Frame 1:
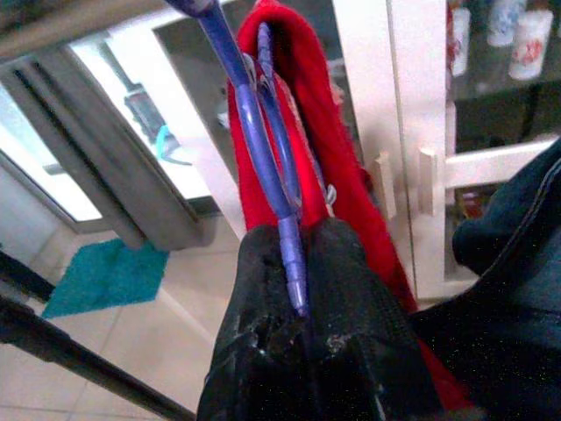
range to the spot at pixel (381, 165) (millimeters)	511
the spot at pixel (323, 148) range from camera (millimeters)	151
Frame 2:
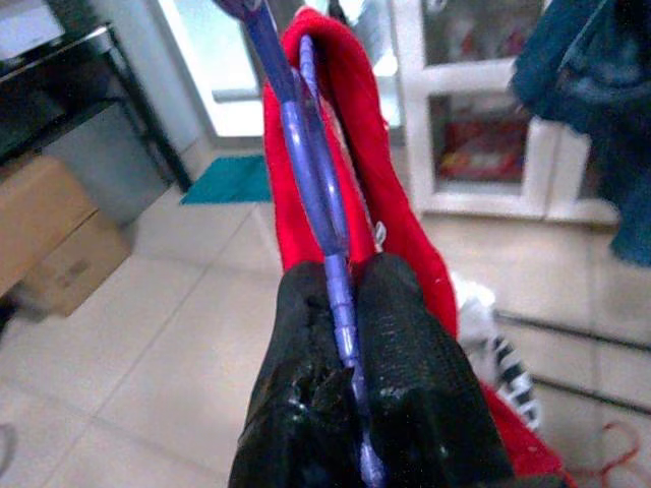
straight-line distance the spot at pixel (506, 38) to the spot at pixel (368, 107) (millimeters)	946
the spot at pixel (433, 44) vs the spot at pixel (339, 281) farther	spot at pixel (433, 44)
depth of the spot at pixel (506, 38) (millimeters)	901
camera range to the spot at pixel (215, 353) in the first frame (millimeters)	62
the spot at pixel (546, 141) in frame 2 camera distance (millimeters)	915
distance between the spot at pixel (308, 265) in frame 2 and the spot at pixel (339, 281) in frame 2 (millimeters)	12
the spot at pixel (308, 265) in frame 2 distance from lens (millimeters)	87
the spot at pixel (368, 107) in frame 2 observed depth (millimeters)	133
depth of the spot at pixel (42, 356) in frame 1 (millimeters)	349
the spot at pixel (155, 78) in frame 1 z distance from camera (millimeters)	499
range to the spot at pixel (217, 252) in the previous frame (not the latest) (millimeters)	1019
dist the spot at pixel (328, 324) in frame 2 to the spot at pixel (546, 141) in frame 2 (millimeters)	1004
